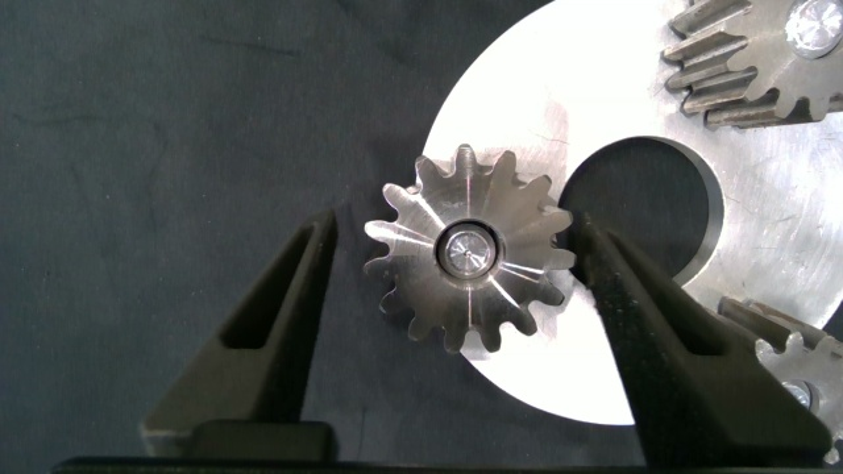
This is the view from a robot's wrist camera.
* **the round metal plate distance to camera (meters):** 0.125
